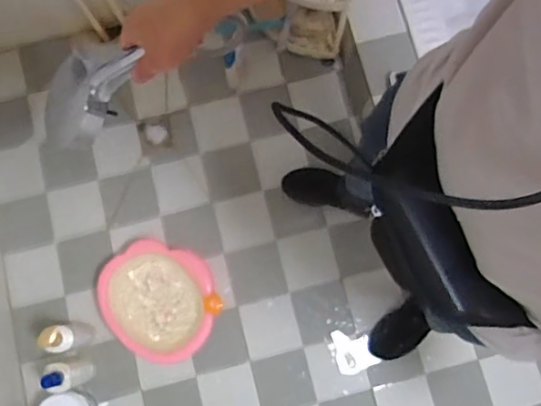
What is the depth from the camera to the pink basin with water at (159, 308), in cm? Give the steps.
Edge pixels: (97, 300), (222, 300)
Physical size across the view ~ 34.8 cm
Size in pixels = 222 - 97 = 125 px
Focal length ~ 540 px
Distance from the camera = focal length * physical size / size in pixels = 540 * 34.8 / 125 = 150.3 cm
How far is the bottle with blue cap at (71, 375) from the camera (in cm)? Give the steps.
Edge pixels: (39, 379), (95, 375)
Physical size across the view ~ 13.9 cm
Size in pixels = sqrt((95 - 39)**2 + (379 - 375)**2) = 56 px
Distance from the camera = focal length * physical size / size in pixels = 540 * 13.9 / 56 = 134.0 cm
